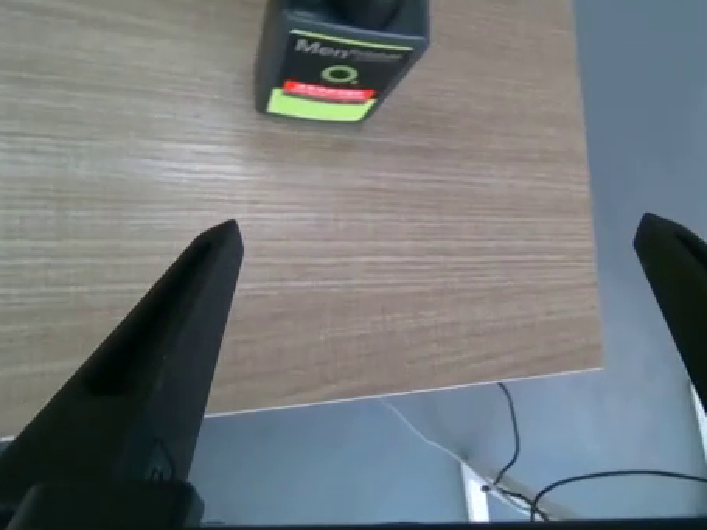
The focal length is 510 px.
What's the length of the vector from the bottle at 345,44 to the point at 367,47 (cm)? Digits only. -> 0.9
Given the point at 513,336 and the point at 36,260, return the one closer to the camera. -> point at 36,260
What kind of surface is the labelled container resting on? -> A light brown wood-grain tabletop
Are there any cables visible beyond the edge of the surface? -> Yes, there are.
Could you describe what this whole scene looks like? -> Two dark, pointed gripper fingers reach in from the left and right sides over a wood-grain surface. A dark container with a green and red label stands near the top edge of the view. Beyond the surface there is a plain grey-blue area with some cables.
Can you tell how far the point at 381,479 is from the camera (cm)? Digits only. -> 96.5
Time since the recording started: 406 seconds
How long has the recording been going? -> The recording has been going for 406 seconds.
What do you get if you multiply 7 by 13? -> Multiplying 7 by 13 gives 91.
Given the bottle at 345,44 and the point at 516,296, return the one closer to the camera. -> bottle at 345,44
